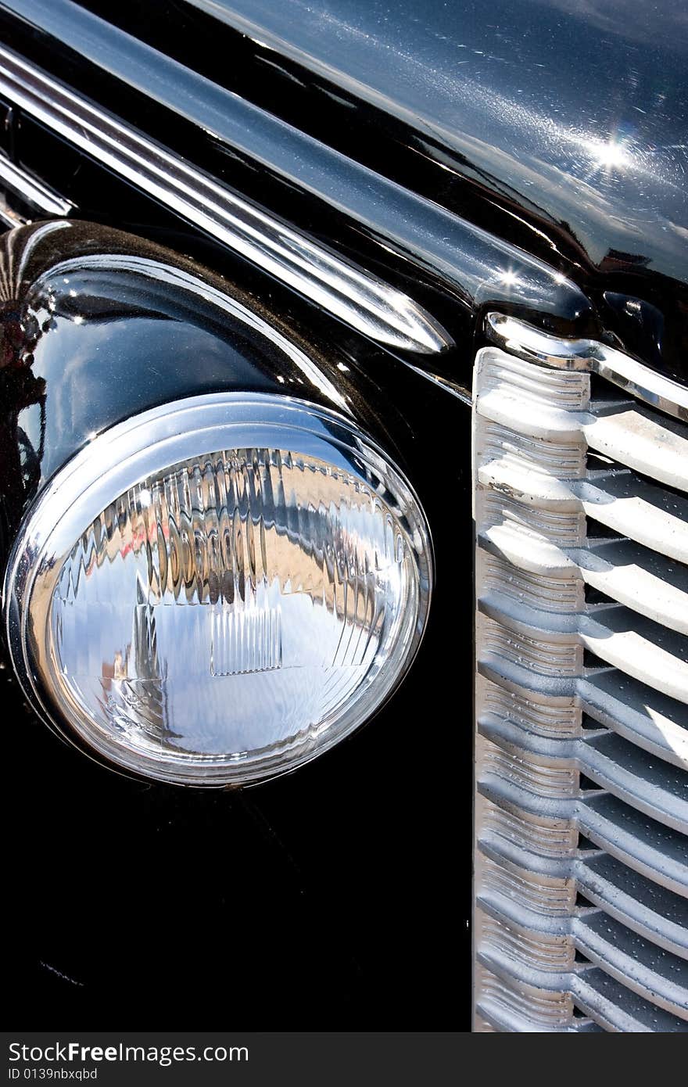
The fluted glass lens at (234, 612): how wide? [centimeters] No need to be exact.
It's about 17cm across.
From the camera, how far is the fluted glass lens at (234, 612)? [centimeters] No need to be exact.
73cm.
